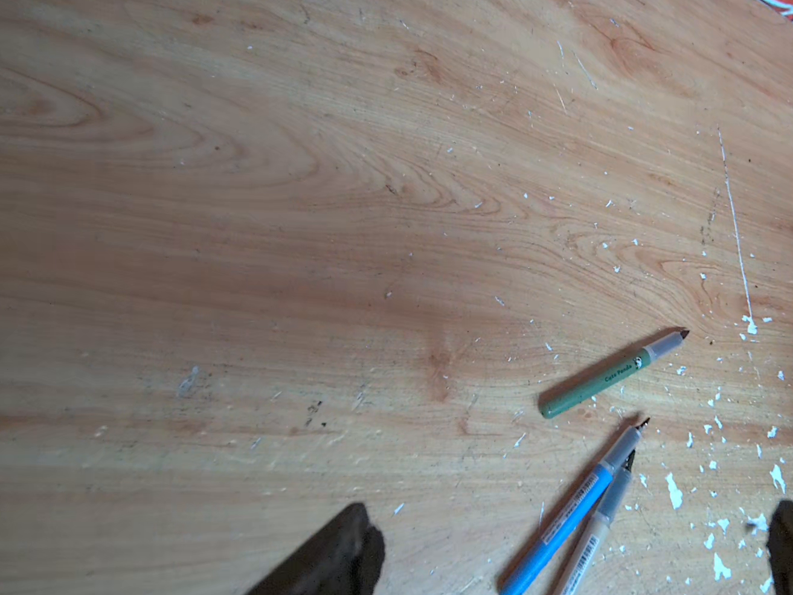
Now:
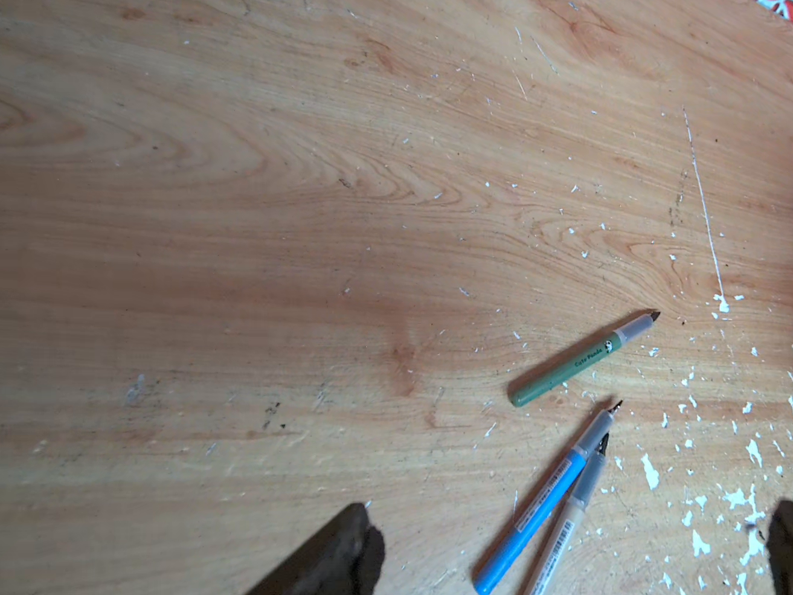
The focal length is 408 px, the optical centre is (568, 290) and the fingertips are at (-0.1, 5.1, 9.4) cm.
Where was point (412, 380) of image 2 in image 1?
[447, 386]
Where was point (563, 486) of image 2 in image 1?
[589, 501]
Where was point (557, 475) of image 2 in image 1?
[583, 489]
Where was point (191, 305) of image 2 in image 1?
[244, 301]
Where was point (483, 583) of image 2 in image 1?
[508, 593]
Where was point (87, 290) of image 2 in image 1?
[149, 282]
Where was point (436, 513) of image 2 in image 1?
[465, 520]
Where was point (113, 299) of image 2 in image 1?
[173, 293]
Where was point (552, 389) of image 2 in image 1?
[581, 403]
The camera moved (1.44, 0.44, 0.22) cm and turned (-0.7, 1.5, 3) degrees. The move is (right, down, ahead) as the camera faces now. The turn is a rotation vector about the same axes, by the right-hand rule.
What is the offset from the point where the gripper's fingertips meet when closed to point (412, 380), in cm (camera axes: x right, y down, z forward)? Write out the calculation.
Match in image 1: (447, 386)
Lens distortion: small
With the camera's turn undone = (447, 386) rotated by (0.7, -1.5, -3) degrees = (441, 388)
Parallax in x = 441 - 412 = 29 px
Pixels from centre = 441 - 568 = -127 px
Depth = (focal length × move right - pixels from centre × move ahead) / parallax = (408 × 1.44 - (-127) × 0.22) / 29 = (587.52 - (-27.94)) / 29 = 615.46 / 29 = 21.2 cm
Right of the camera ≈ -8.1 cm
Down from the camera ≈ 4.4 cm
Offset = (right, down, depth) - fingertips = (-8.1, 4.4, 21.2) - (-0.1, 5.1, 9.4) = (-8.0, -0.7, 11.8) cm
Between the fingers? no
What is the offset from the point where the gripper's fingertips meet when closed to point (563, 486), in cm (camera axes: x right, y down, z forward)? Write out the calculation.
Match in image 1: (589, 501)
Lens distortion: small
With the camera's turn undone = (589, 501) rotated by (0.7, -1.5, -3) degrees = (589, 493)
Parallax in x = 589 - 563 = 26 px
Pixels from centre = 589 - 568 = 21 px
Depth = (focal length × move right - pixels from centre × move ahead) / parallax = (408 × 1.44 - 21 × 0.22) / 26 = (587.52 - 4.62) / 26 = 582.9 / 26 = 22.4 cm
Right of the camera ≈ -0.3 cm
Down from the camera ≈ 10.1 cm
Offset = (right, down, depth) - fingertips = (-0.3, 10.1, 22.4) - (-0.1, 5.1, 9.4) = (-0.2, 5.0, 13.0) cm
Between the fingers? no
